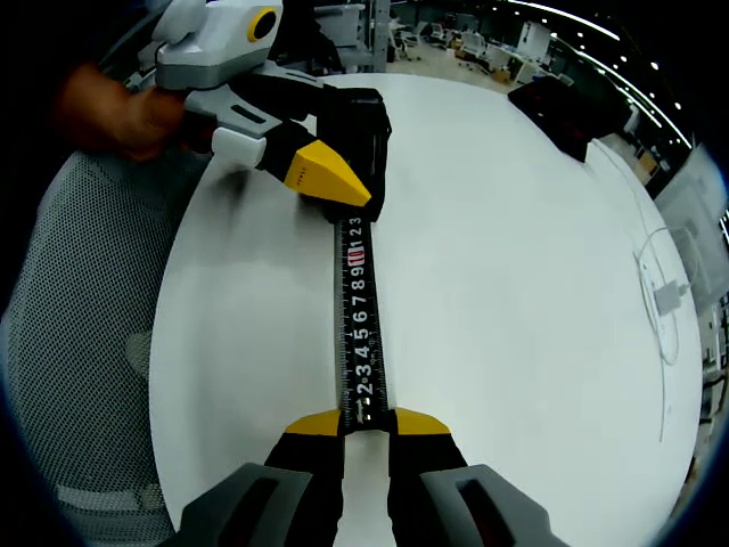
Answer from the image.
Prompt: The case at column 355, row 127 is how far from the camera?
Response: 12.8 cm

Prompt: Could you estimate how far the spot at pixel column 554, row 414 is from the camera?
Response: 11.8 cm

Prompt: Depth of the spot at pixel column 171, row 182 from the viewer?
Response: 18.7 cm

